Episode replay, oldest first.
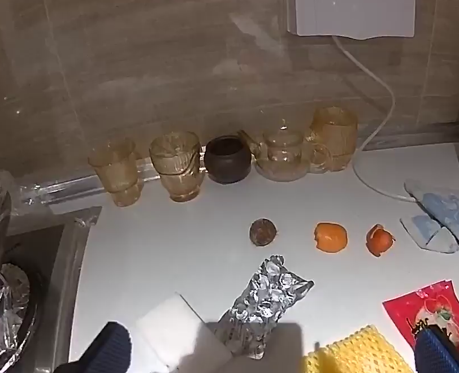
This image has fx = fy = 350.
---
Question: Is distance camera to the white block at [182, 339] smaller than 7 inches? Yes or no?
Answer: no

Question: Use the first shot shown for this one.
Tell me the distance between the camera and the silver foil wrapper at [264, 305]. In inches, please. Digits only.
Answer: 14.6

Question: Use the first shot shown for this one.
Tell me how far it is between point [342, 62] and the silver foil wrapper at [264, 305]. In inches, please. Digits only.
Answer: 15.6

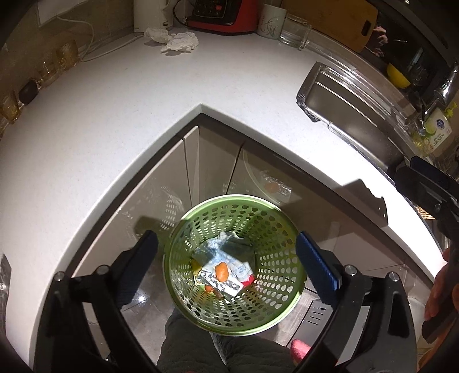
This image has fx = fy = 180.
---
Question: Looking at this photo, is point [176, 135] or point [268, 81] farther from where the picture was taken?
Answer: point [268, 81]

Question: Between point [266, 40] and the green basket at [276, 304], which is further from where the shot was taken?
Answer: point [266, 40]

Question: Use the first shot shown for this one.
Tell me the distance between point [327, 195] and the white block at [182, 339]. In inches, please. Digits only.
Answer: 12.0

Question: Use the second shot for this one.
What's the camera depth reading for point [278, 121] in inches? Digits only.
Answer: 8.9

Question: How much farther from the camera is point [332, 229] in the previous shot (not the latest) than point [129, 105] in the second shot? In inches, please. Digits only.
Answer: 8.6

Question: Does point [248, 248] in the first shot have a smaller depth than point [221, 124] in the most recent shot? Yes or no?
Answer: no

